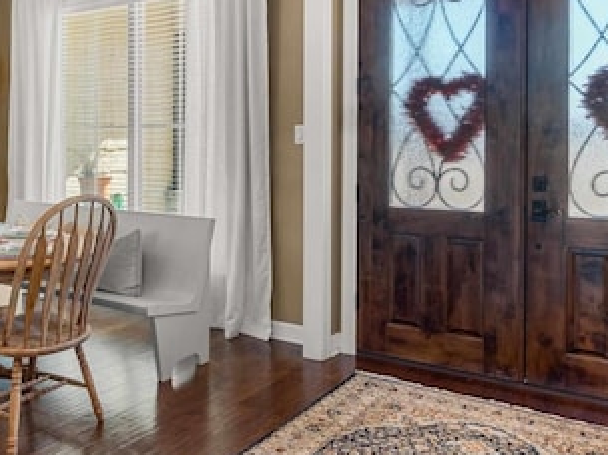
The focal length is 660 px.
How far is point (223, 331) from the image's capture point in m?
4.42

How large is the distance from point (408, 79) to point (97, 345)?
2.44 metres

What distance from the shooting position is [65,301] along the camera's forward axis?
8.85 feet

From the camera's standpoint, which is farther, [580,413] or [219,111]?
[219,111]

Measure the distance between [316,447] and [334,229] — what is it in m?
1.48

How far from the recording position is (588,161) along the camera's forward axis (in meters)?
3.37

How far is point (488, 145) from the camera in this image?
11.7ft

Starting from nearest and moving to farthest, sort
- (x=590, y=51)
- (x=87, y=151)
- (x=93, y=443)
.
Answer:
(x=93, y=443)
(x=590, y=51)
(x=87, y=151)

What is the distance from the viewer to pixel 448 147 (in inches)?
145

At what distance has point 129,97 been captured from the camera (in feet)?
16.1

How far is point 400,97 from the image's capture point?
148 inches

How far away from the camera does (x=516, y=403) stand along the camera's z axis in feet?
11.1

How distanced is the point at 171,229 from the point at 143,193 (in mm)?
1310

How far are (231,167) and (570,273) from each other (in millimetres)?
2037

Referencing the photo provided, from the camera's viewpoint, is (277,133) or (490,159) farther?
(277,133)

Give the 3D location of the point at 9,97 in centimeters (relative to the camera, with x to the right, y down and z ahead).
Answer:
(-264, -116, 557)

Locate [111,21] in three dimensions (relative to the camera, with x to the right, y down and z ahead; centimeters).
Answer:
(-153, -163, 493)

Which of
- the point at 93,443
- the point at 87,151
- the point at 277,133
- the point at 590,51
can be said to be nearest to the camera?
the point at 93,443

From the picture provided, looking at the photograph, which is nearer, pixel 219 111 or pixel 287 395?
pixel 287 395

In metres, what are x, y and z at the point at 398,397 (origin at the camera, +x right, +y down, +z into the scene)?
(0.44, 0.80, 3.41)

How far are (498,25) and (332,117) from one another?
3.40ft

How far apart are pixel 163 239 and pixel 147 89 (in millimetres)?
1575

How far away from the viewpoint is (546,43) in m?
3.34
